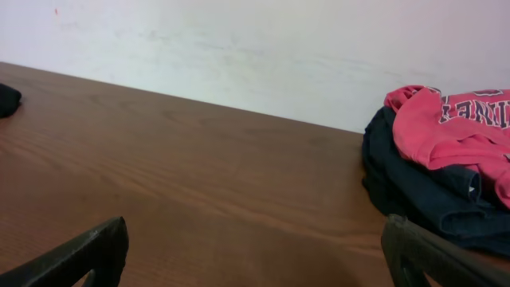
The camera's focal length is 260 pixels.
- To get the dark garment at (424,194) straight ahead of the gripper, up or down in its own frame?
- Go down.
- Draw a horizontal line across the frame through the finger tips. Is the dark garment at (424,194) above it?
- Yes.
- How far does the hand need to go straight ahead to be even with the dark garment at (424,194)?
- The dark garment at (424,194): 18 centimeters.
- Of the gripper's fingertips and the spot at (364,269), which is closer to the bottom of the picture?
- The spot at (364,269) is closer to the bottom edge than the gripper's fingertips.
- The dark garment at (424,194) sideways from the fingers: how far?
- Approximately 20 centimeters right.
